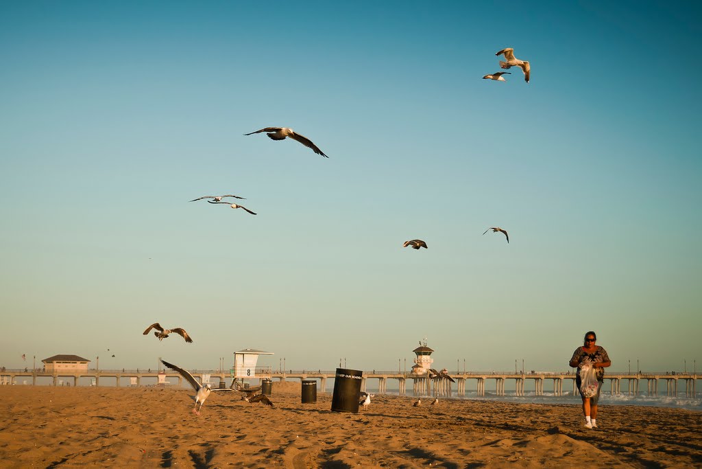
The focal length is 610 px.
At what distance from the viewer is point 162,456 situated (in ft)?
33.7

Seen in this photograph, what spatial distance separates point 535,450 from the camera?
31.6 feet

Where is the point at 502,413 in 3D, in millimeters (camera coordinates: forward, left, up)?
(22047, -5527, -6513)

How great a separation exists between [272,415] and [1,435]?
26.0 ft

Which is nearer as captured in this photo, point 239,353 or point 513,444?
point 513,444

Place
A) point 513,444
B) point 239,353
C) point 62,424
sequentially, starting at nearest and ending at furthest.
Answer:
point 513,444, point 62,424, point 239,353

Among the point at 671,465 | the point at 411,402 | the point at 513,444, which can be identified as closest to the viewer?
the point at 671,465

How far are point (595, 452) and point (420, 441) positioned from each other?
128 inches

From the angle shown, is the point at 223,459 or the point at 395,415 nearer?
the point at 223,459

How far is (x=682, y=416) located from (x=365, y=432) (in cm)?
1454

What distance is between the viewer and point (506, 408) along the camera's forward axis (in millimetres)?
26531

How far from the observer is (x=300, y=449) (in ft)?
34.8

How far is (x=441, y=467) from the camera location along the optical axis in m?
8.69

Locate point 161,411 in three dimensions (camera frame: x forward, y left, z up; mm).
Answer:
(19672, 6156, -5744)

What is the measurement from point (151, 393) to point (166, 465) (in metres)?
30.1

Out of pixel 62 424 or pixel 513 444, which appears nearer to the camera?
pixel 513 444

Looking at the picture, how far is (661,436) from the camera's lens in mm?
12758

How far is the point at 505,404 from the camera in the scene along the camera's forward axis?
1319 inches

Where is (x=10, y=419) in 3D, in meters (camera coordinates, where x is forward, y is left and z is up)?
(15.09, 8.48, -4.60)

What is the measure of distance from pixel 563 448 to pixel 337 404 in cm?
953

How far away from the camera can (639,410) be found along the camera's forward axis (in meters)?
25.8

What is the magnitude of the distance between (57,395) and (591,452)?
2545 centimetres

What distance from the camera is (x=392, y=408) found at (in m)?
22.5
